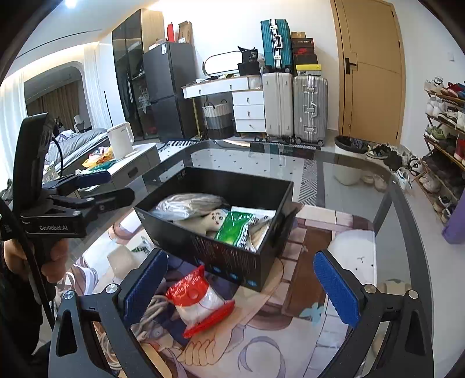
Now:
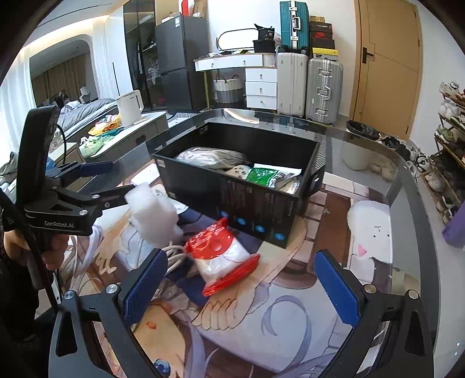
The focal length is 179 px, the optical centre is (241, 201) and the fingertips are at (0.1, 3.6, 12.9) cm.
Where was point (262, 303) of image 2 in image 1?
[238, 343]
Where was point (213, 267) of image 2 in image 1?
[190, 314]
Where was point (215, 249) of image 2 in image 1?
[192, 297]
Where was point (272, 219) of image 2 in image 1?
[241, 269]
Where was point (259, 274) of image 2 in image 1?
[235, 317]
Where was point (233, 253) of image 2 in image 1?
[208, 301]
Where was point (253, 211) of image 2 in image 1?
[224, 262]
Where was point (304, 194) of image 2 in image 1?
[273, 241]
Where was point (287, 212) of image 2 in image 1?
[253, 265]
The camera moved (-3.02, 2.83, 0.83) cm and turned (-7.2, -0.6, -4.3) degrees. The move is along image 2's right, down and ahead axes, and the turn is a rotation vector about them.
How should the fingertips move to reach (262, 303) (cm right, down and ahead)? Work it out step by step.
Same point in image 1: (238, 343)
Lens distortion: too large to triangulate
Estimated depth ≈ 14.1 cm
Right of the camera ≈ 1.9 cm
Down from the camera ≈ 9.2 cm
Offset = (right, down, depth) - fingertips = (1.9, 9.2, 14.1) - (0.1, 3.6, 12.9) = (1.8, 5.6, 1.2) cm
Is that point where the fingertips would close? no
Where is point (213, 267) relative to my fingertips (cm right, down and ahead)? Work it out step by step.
Same point in image 1: (190, 314)
Lens distortion: too large to triangulate
Estimated depth ≈ 14.4 cm
Right of the camera ≈ -2.4 cm
Down from the camera ≈ 5.7 cm
Offset = (right, down, depth) - fingertips = (-2.4, 5.7, 14.4) - (0.1, 3.6, 12.9) = (-2.5, 2.1, 1.5) cm
Is that point where the fingertips would close? no
